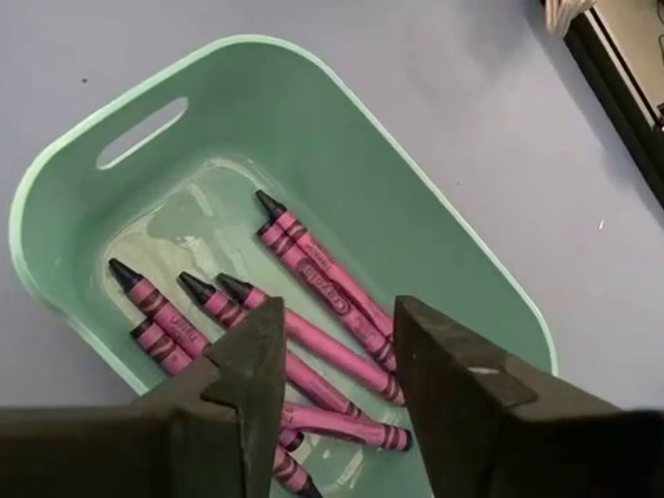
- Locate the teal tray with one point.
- (x=64, y=194)
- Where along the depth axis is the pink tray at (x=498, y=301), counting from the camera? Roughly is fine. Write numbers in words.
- not in view
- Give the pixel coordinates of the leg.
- not in the image
